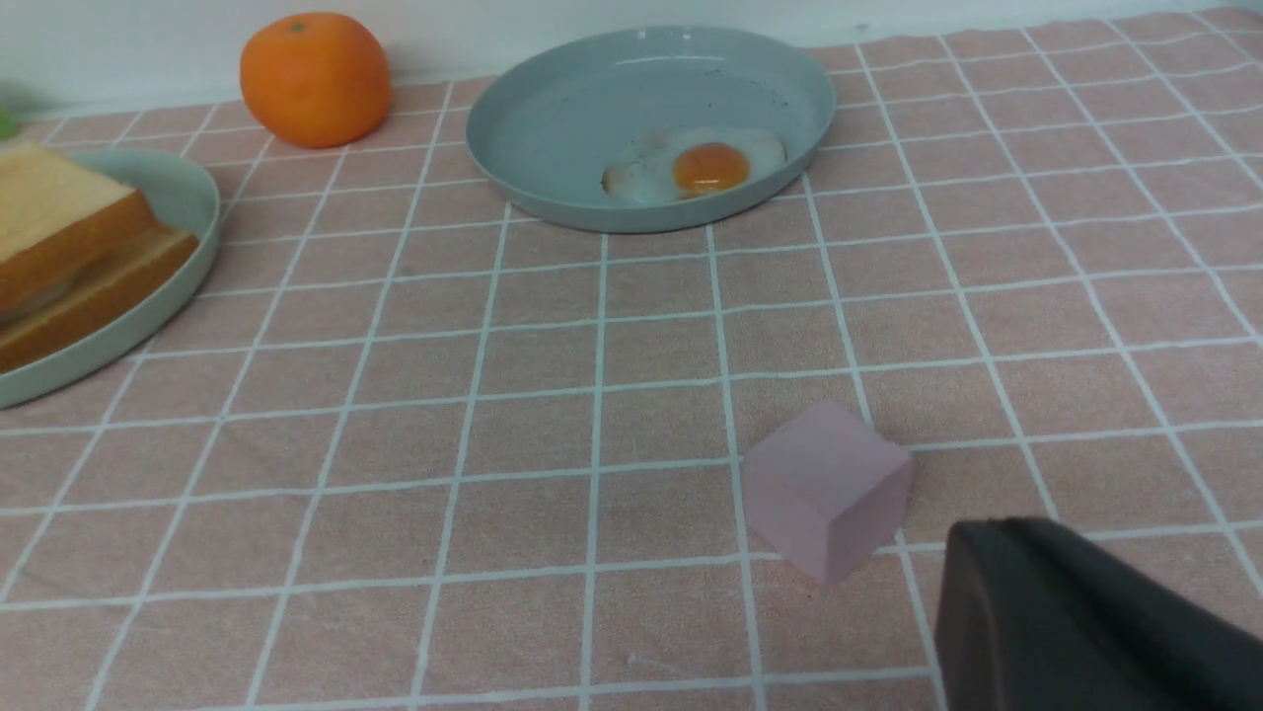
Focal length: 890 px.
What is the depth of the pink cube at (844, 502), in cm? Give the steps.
True size ~ 5.0 cm
Edge pixels: (761, 440), (891, 538)
Size in pixels = sqrt((891 - 761)**2 + (538 - 440)**2) = 163 px
Depth = focal length * true size / size in pixels = 890 * 5.0 / 163 = 27.3 cm
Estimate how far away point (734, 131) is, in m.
0.452
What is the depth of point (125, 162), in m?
0.472
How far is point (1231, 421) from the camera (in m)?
0.298
